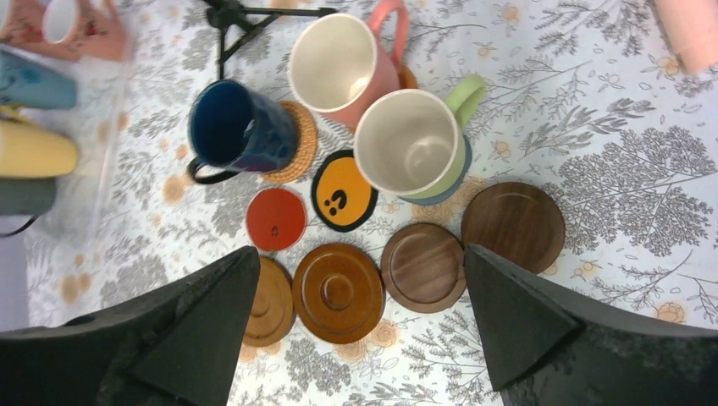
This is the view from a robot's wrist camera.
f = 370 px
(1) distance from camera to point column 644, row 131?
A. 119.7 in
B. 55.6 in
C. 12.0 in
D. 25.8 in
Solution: C.
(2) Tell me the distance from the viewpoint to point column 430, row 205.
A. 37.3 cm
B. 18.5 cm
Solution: A.
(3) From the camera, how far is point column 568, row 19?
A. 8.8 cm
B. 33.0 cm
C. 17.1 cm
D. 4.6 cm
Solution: B.
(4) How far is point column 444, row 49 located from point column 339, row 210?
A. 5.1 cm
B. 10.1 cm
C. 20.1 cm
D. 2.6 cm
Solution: C.
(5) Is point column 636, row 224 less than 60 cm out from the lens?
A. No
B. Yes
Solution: B.
